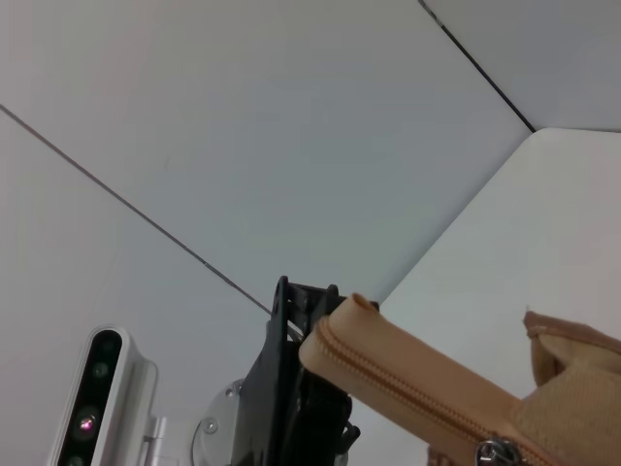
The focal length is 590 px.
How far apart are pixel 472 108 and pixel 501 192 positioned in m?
0.120

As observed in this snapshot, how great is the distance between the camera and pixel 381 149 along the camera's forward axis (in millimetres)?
746

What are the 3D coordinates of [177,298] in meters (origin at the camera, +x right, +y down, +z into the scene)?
(-0.172, 0.079, 0.725)

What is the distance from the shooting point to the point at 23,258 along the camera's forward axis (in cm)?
66.9

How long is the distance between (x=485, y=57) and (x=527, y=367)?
379 millimetres

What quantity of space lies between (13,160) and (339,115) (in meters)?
0.373

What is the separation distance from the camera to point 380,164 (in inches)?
29.48

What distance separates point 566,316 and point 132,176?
48.1cm

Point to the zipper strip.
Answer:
(408, 389)

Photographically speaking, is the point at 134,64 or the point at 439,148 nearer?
the point at 134,64

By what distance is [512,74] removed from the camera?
2.257ft

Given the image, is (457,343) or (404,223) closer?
(457,343)

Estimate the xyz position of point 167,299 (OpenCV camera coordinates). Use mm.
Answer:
(-183, 80, 722)

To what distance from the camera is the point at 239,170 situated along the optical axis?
710 mm

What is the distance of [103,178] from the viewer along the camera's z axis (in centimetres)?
67.4

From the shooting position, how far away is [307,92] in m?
0.714

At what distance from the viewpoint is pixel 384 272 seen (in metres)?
0.777
